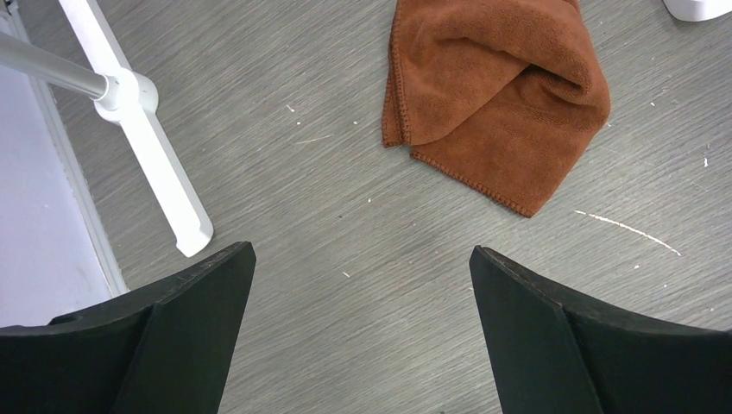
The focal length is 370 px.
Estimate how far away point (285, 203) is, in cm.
35.6
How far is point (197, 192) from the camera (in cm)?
37.8
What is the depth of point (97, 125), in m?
0.412
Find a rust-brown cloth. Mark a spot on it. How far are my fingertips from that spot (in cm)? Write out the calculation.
Where the fingertips would meet: at (359, 254), depth ≈ 14.9 cm
Rust-brown cloth: at (496, 105), depth ≈ 29.2 cm
Ahead = object depth − fingertip depth = 29.2 − 14.9 = 14.3 cm
Right of the fingertips ≈ 10.5 cm
Down from the fingertips ≈ -9.9 cm
Distance = √(ahead² + right² + down²) = √(14.3² + 10.5² + (-9.9)²) = 20.3 cm
